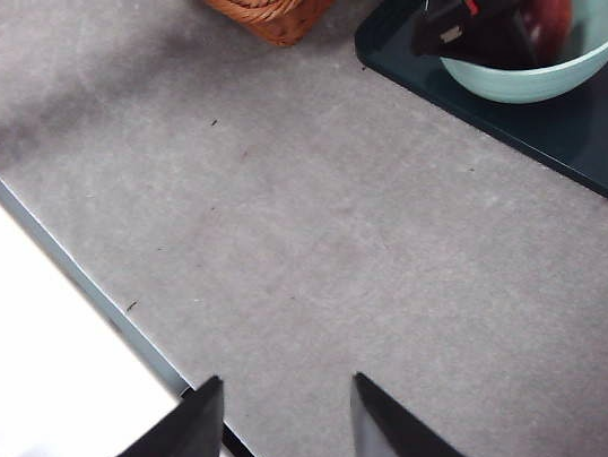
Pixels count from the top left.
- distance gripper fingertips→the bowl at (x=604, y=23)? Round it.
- 13 inches
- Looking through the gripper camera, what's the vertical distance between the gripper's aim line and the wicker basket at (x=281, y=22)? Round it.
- up: 4 inches
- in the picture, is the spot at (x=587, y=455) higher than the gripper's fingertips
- no
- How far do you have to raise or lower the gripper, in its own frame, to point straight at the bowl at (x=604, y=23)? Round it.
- up: 4 inches
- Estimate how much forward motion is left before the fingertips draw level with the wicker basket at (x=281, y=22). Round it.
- 12 inches
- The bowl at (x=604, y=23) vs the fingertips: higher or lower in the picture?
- higher
